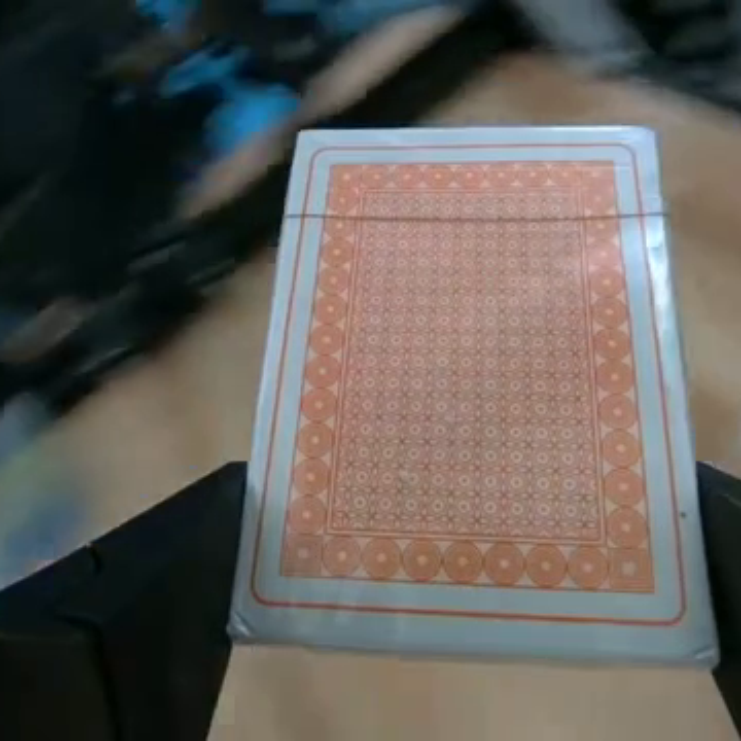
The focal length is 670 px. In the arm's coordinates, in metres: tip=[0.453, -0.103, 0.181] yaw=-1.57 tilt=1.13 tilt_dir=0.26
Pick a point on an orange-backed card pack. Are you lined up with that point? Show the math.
Orange-backed card pack: pixel (466, 392)
Where the gripper would land if lowered vertically: (465, 493)
Gap right in the image: about 0.008 m
Gap up in the image: about 0.006 m
Image right, in the arm's axes = (cos(yaw), sin(yaw)) = (cos(-1.57), sin(-1.57)) = (0.001, -1.000)
Image up, in the arm's axes = (-sin(yaw), cos(yaw)) = (1.000, 0.001)
Move = gap right * image right + gap up * image up = 0.008 * (0.001, -1.000) + 0.006 * (1.000, 0.001) = (0.006, -0.008) m
New position = tip + move = (0.453, -0.103) + (0.006, -0.008) = (0.459, -0.111) m
Distance to move = sqrt(0.006^2 + (-0.008)^2) = 0.010 m
Lined up (within 0.02 m)? 0.010 < 0.02, so yes
